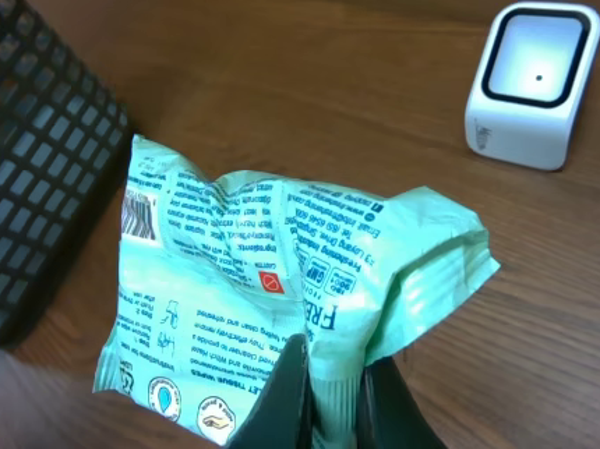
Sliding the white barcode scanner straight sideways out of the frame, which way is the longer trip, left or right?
Left

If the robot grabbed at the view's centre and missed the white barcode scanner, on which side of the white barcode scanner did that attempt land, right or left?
Left

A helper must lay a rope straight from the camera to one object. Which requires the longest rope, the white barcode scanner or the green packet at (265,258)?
The white barcode scanner

